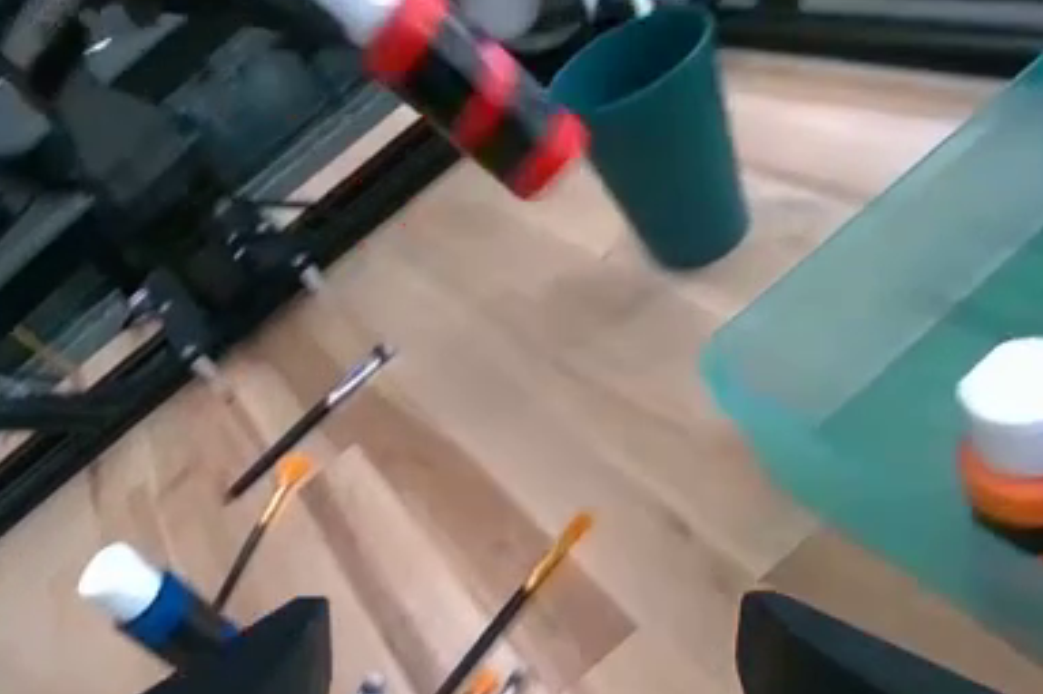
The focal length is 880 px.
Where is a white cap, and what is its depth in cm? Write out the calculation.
Pixel: (1028, 390)
Opposite edges: (1025, 338), (1025, 474)
Span in the image = 474 - 338 = 136 px
Real span ~ 3.3 cm
Distance = focal length * real span / span in the image = 880 * 3.3 / 136 = 21.4 cm
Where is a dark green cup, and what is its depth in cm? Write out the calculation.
Pixel: (695, 205)
Opposite edges: (602, 181), (722, 110)
Span in the image = sqrt((722 - 602)**2 + (181 - 110)**2) = 139 px
Real span ~ 6.2 cm
Distance = focal length * real span / span in the image = 880 * 6.2 / 139 = 39.3 cm
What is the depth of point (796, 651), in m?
0.090
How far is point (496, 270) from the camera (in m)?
0.563
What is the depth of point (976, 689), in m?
0.077
